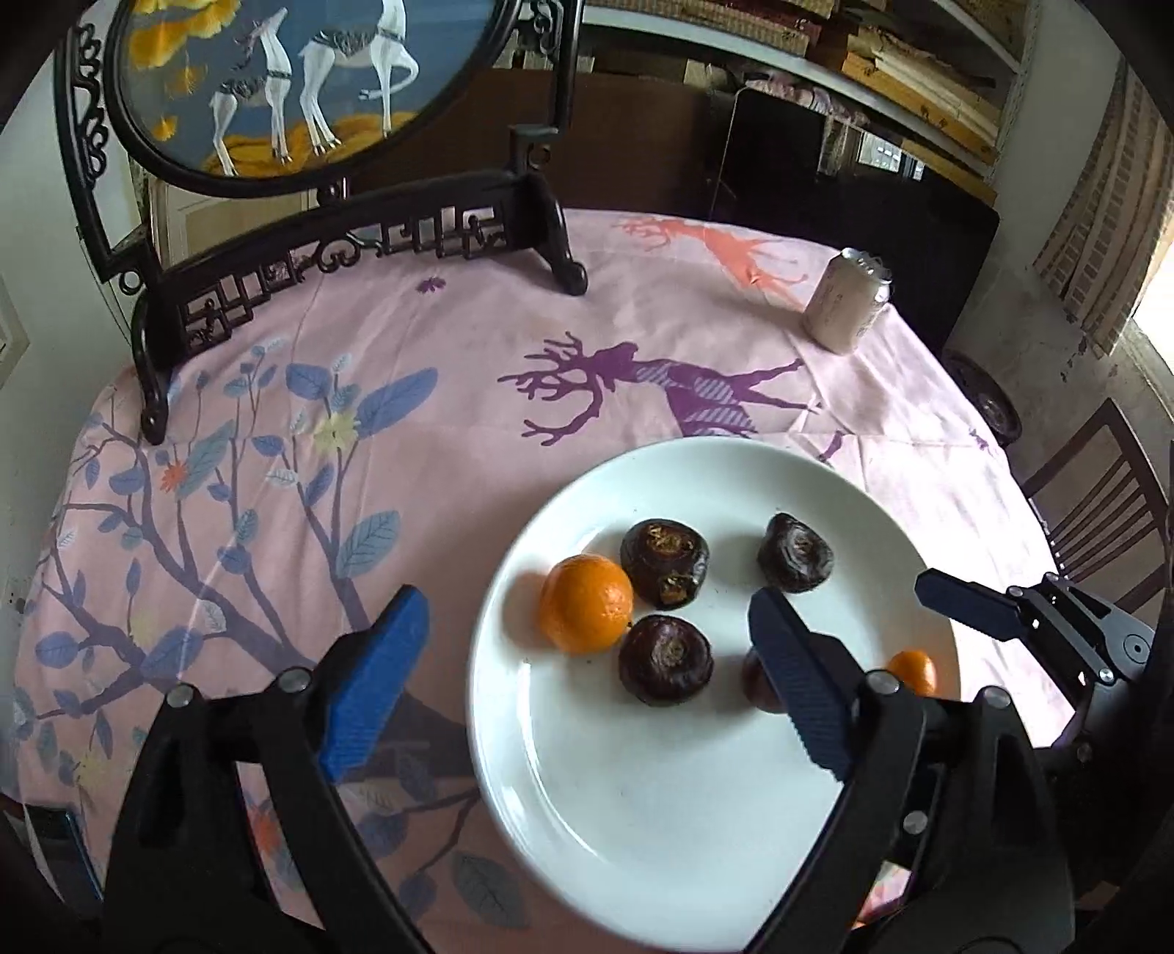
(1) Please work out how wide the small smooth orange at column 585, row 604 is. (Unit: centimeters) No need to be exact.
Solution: 4 centimeters.
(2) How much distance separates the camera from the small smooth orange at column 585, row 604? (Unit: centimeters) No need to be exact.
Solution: 16 centimeters.
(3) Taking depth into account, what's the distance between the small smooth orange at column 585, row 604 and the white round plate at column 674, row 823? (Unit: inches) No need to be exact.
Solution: 4 inches.
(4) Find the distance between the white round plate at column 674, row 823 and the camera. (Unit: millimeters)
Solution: 145 millimeters.
